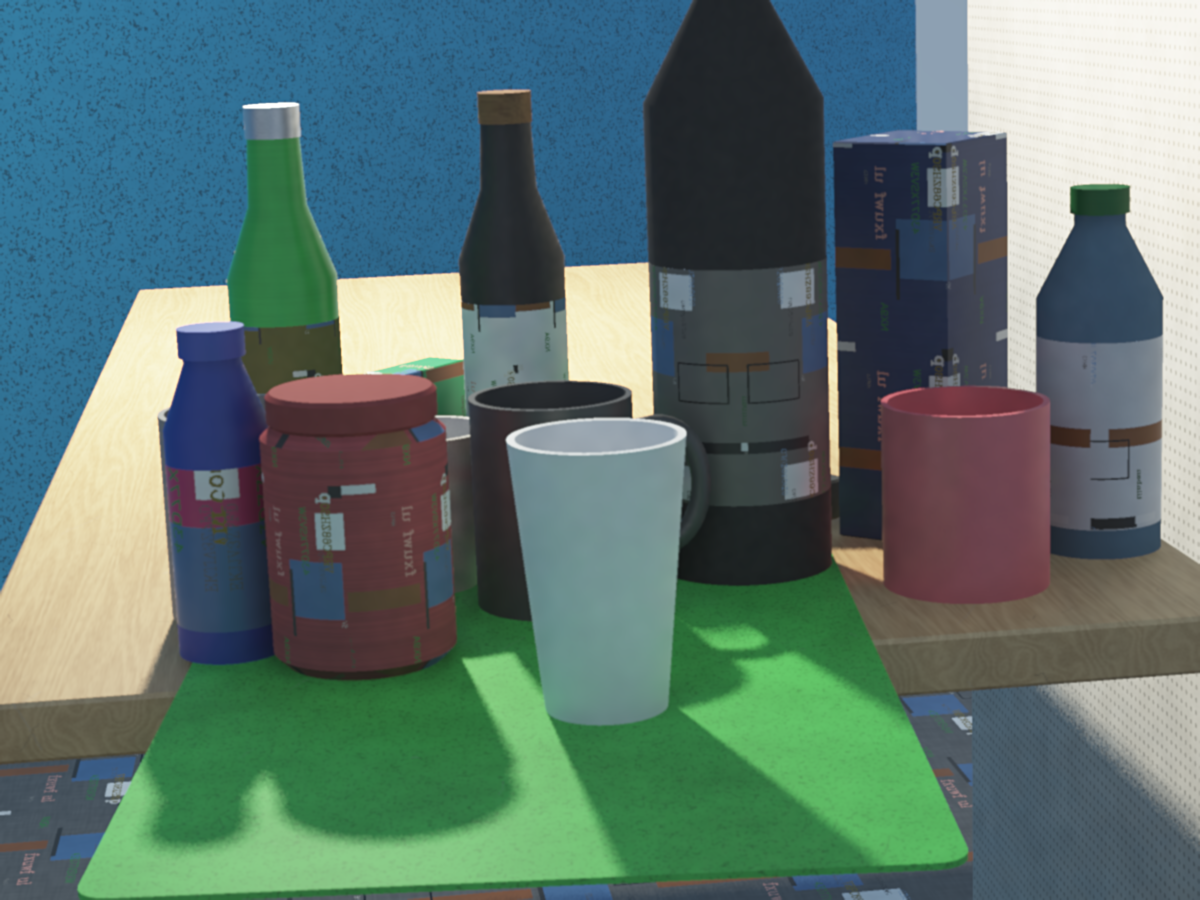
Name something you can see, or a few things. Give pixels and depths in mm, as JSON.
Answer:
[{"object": "bottle", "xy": [217, 500], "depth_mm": 1048}, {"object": "box", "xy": [913, 286], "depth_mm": 1209}]

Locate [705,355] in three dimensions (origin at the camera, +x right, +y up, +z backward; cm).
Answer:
(5.1, 4.5, -114.2)

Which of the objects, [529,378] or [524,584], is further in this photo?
[529,378]

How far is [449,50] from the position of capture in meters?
4.80

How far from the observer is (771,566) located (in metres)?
1.16

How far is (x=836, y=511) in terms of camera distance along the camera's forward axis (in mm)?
1286

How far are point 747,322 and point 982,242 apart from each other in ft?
0.54

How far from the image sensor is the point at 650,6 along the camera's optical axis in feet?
17.39

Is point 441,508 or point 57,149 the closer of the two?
point 441,508

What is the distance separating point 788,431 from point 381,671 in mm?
246

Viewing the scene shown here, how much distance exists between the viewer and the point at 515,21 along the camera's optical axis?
4947mm

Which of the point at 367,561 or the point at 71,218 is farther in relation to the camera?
the point at 71,218

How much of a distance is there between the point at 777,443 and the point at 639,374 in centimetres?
62.1

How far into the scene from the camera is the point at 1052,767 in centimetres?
226.7

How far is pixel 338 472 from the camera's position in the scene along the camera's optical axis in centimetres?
100.7

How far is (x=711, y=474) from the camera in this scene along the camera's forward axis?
1.15m

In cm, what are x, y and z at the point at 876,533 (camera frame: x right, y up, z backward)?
(14.5, -4.4, -124.9)

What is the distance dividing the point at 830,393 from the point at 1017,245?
67.5cm
